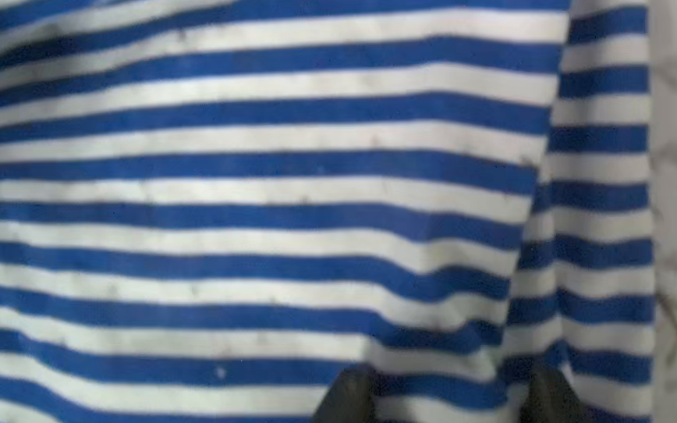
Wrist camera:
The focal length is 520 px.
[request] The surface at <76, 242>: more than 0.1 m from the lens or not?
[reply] Yep
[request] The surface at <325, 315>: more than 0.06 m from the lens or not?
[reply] Yep
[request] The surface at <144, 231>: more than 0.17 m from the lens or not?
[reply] Nope
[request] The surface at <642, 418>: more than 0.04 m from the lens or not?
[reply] Yep
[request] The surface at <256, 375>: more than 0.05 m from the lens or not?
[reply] Yep
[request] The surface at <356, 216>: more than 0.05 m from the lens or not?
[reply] Yep
